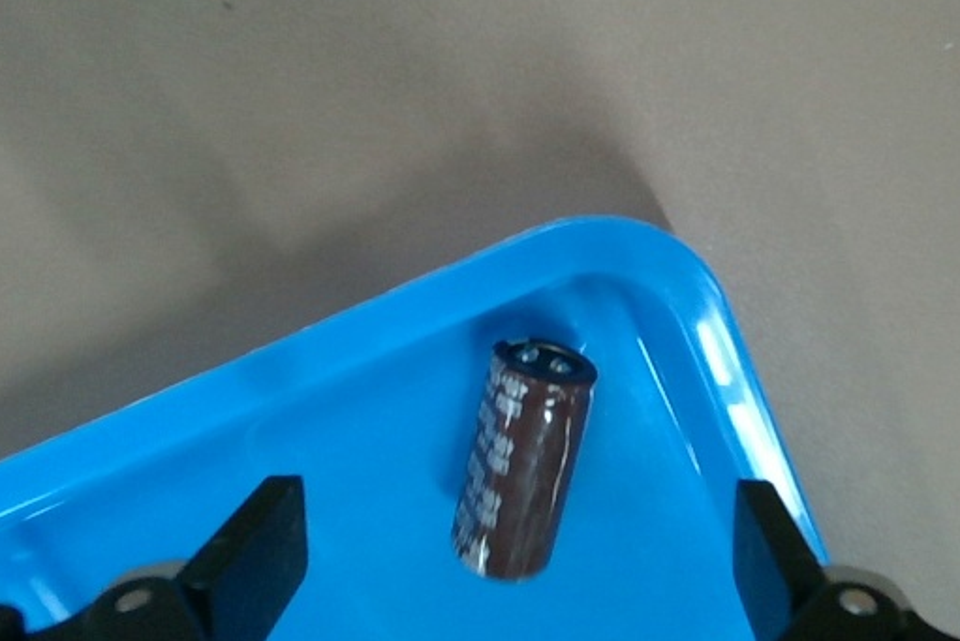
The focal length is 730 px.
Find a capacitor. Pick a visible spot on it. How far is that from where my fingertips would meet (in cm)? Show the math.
Where the fingertips would meet: at (520, 518), depth: about 16.4 cm
Capacitor: at (523, 457), depth: about 19.0 cm
Ahead = object depth - fingertip depth = 19.0 - 16.4 = 2.6 cm
Right of the fingertips: about -0.1 cm
Down from the fingertips: about -0.6 cm
Total distance = sqrt(ahead^2 + right^2 + down^2) = sqrt(2.6^2 + (-0.1)^2 + (-0.6)^2) = 2.7 cm
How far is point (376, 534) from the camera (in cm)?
22.6
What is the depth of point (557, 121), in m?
0.200
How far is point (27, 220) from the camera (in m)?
0.199
